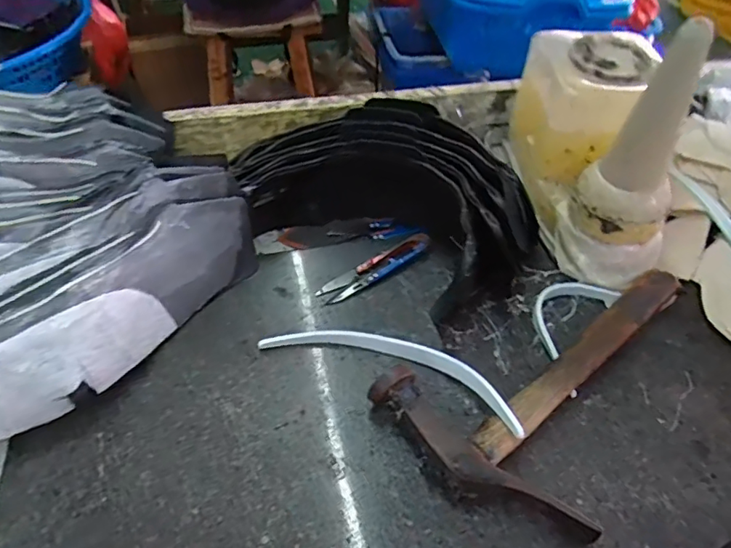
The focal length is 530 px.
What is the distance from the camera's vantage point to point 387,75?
1.259 m

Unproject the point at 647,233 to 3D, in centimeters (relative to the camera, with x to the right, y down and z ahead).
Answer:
(20.9, -3.0, 39.6)

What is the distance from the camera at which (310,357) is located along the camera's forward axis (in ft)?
1.258

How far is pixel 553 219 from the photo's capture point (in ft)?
1.446

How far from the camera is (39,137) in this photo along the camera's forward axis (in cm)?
45.2

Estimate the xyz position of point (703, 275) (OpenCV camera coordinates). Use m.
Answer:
(0.267, 0.001, 0.422)

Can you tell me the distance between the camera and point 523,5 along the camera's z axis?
3.249 feet

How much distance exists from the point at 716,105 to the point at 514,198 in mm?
275

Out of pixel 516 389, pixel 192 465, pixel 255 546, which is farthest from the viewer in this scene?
pixel 516 389

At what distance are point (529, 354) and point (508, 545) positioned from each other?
0.439ft

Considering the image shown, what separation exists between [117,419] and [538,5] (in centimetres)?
99.3

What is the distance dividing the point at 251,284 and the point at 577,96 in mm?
291

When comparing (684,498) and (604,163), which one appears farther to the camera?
(604,163)

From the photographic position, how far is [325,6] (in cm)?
180.2

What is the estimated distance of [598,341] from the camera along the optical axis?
369mm

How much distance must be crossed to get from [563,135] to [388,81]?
91.9 centimetres

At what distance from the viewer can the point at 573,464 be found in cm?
33.6

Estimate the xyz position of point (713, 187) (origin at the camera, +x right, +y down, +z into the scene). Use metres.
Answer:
(0.305, -0.076, 0.469)

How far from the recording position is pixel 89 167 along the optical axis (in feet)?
1.536

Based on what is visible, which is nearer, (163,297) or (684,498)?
(684,498)

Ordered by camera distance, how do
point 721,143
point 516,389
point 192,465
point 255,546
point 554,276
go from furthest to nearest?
point 721,143
point 554,276
point 516,389
point 192,465
point 255,546

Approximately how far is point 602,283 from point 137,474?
0.363 m

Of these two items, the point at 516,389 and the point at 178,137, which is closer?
the point at 516,389
